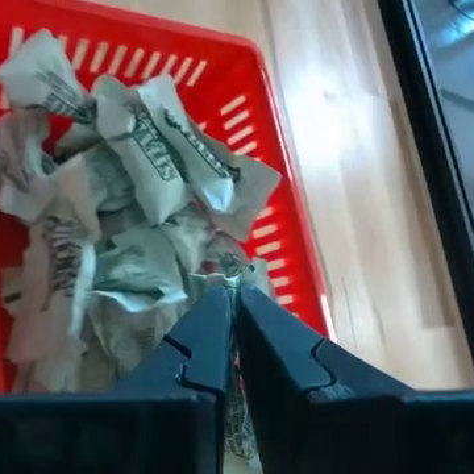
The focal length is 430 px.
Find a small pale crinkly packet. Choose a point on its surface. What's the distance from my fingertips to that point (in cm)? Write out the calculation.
Where the fingertips would meet: at (241, 307), depth ≈ 10.9 cm
Small pale crinkly packet: at (37, 78), depth ≈ 13.7 cm
Ahead = object depth - fingertip depth = 13.7 - 10.9 = 2.8 cm
Right of the fingertips ≈ -6.3 cm
Down from the fingertips ≈ -6.8 cm
Distance = √(ahead² + right² + down²) = √(2.8² + (-6.3)² + (-6.8)²) = 9.7 cm
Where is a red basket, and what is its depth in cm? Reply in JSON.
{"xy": [121, 44], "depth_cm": 15.1}
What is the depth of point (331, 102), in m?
0.288
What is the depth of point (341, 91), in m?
0.298
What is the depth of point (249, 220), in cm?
17.0
